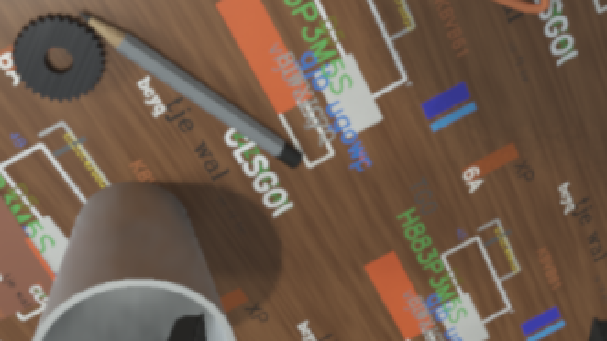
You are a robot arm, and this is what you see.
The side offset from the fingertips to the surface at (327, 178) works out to 0.023 metres left.
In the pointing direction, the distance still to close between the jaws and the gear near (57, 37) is 0.221 metres.
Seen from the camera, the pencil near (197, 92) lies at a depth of 0.387 metres.
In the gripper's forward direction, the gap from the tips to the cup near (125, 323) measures 0.178 metres.
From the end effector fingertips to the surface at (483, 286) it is 0.343 metres.
